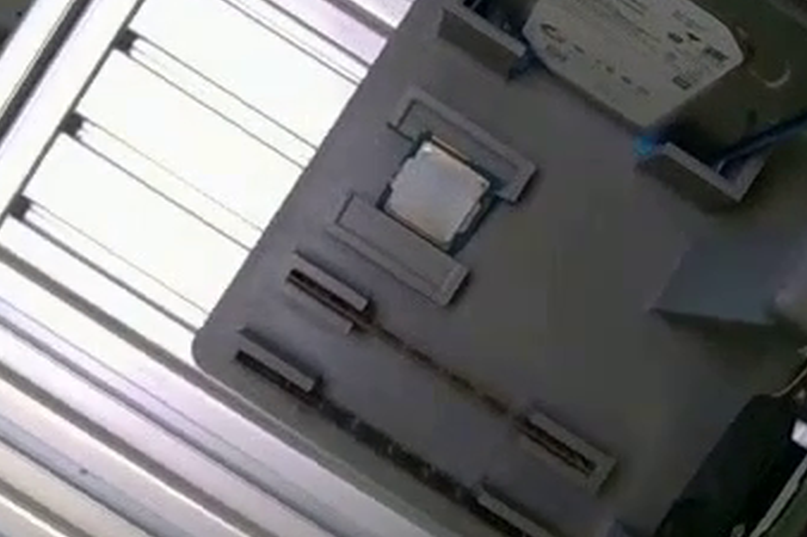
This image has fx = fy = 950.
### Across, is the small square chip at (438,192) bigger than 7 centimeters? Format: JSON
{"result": false}

